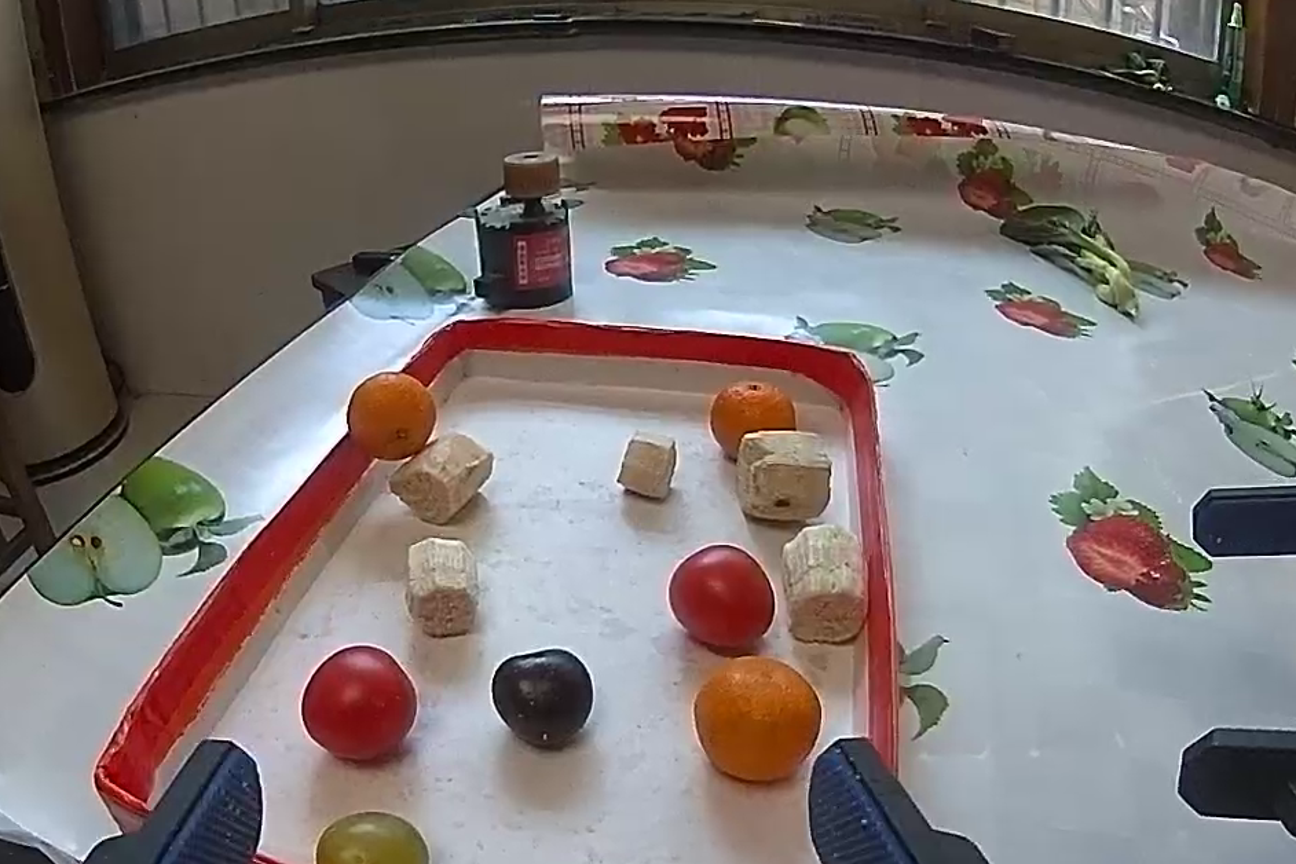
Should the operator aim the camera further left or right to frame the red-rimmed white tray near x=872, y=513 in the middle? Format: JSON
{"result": "right"}
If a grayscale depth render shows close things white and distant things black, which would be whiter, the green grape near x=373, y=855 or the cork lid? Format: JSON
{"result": "the green grape"}
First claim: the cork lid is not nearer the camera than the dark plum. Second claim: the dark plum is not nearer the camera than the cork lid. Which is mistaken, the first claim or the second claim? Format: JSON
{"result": "the second claim"}
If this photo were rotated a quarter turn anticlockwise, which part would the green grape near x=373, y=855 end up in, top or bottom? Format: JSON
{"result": "bottom"}
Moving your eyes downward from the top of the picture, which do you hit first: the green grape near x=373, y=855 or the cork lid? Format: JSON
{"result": "the cork lid"}
